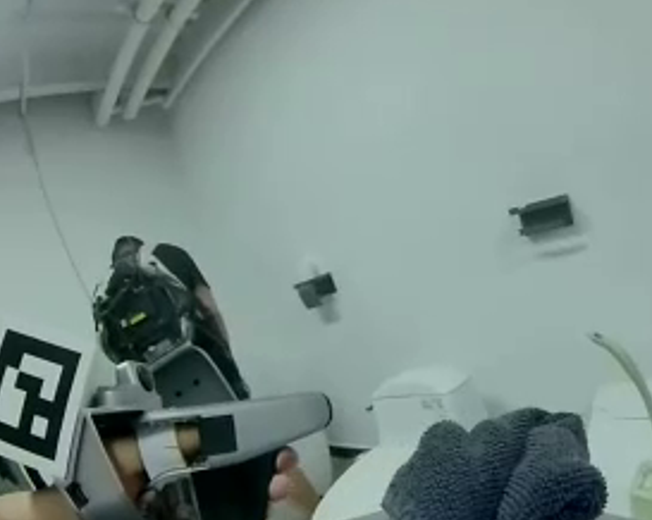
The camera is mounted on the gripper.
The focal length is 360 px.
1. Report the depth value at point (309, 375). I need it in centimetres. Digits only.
219.8
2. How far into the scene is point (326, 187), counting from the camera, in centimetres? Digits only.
171.2
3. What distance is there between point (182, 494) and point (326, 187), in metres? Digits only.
1.581
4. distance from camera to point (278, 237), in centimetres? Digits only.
207.9
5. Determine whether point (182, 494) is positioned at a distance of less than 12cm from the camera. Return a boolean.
false
